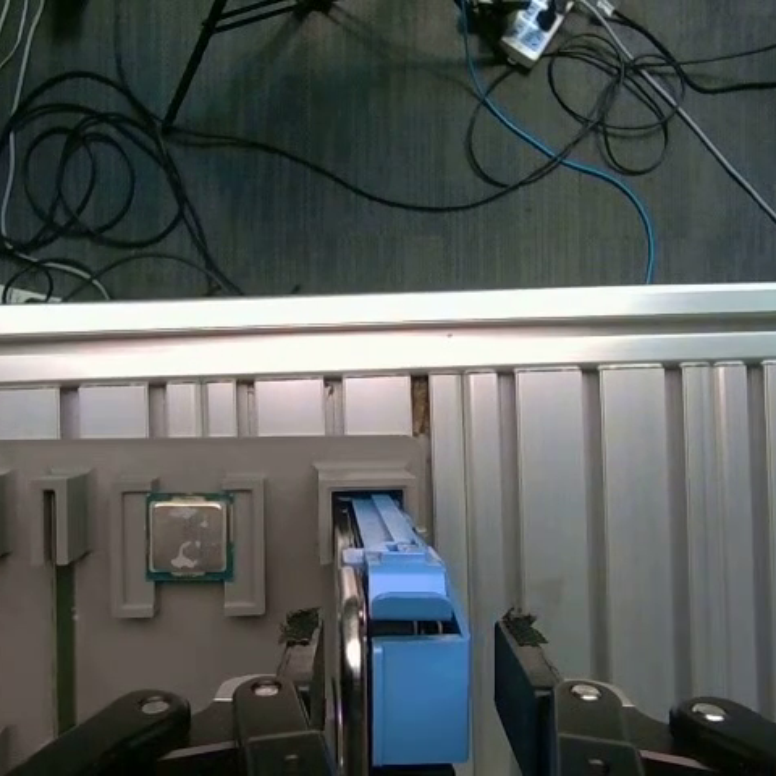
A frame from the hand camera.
Q: What's the processor chip's width? Measure in mm.
A: 33 mm.
Q: Find the depth of the processor chip. Measure in mm.
A: 268 mm.
